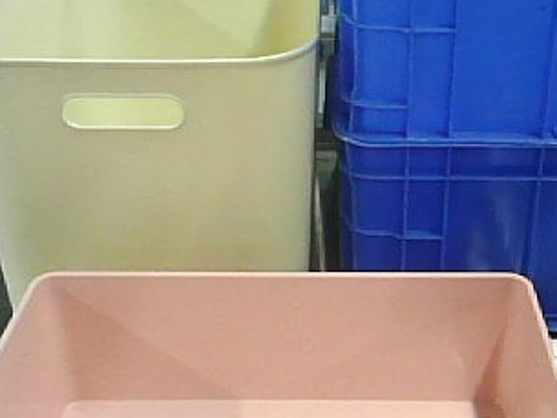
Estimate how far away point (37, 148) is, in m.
0.594
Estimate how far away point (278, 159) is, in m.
0.608
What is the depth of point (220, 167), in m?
0.602
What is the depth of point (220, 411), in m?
0.612
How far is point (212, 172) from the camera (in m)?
0.604
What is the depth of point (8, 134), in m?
0.591
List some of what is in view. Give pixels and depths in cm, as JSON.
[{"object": "cream plastic basket", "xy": [126, 104], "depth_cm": 94.7}]
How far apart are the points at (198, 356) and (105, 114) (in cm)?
40.4
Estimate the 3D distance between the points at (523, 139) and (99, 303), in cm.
30.3
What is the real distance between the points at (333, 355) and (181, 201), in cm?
14.6
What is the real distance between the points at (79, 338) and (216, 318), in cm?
9.5
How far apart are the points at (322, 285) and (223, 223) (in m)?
0.088
